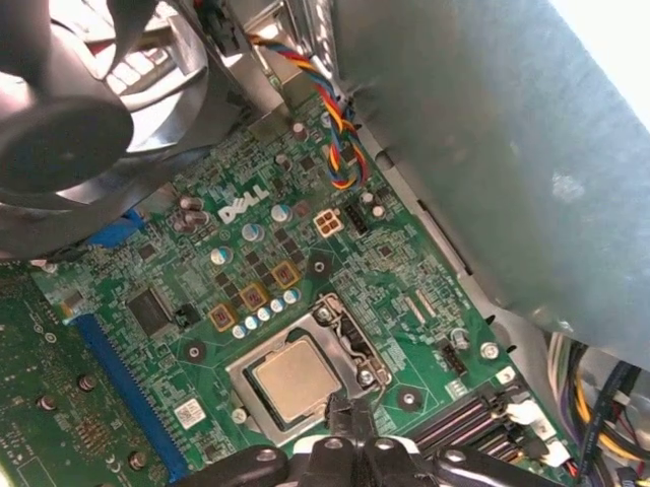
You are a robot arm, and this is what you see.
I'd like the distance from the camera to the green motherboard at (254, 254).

19.6 centimeters

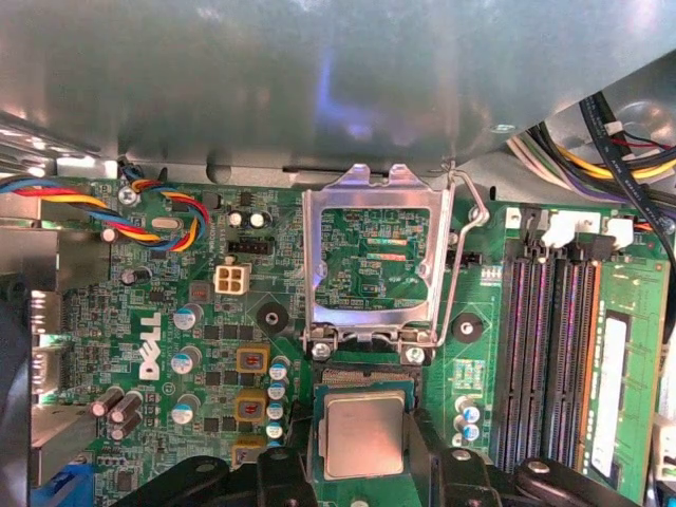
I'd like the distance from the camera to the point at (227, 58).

6.2 centimeters

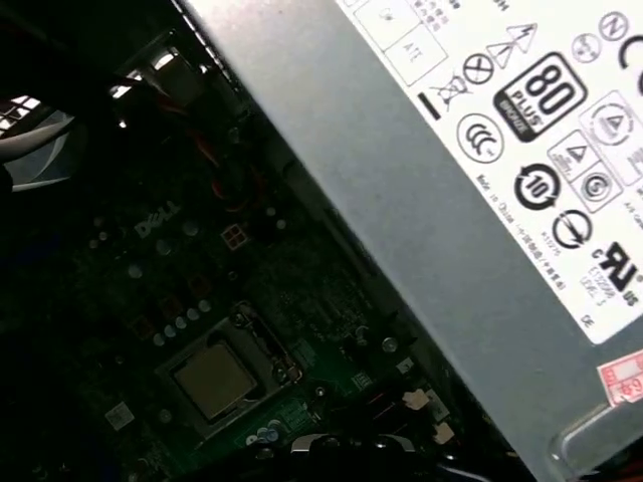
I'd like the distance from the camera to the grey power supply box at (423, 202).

6.0 centimeters

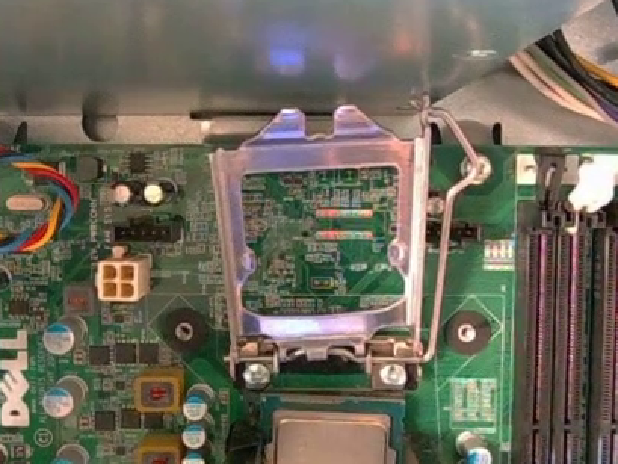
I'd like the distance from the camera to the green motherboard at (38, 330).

16.0 centimeters

